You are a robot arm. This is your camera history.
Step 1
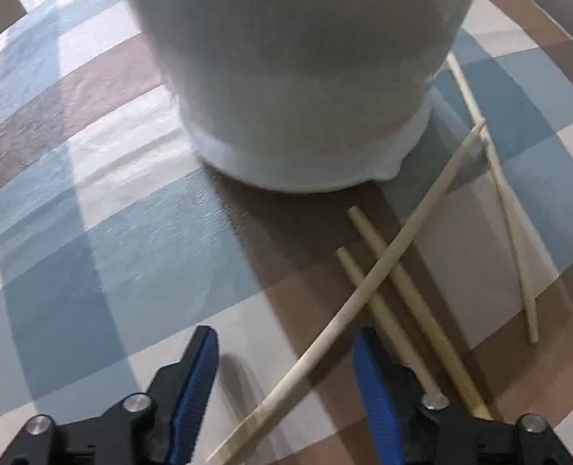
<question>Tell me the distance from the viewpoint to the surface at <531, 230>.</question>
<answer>Around 116 mm.</answer>
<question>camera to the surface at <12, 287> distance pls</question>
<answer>The depth is 117 mm.</answer>
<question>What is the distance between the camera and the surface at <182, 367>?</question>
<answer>84 mm from the camera.</answer>
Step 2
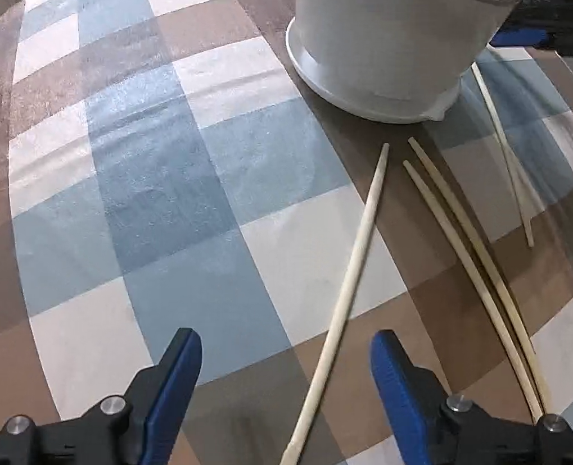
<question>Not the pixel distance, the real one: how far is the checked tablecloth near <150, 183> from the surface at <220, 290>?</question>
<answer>My estimate is 70 mm.</answer>
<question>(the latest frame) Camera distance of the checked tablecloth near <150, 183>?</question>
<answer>176 mm.</answer>
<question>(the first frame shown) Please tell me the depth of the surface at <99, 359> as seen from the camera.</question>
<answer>Roughly 107 mm.</answer>
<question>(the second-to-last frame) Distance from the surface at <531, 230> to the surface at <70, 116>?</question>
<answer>My estimate is 220 mm.</answer>
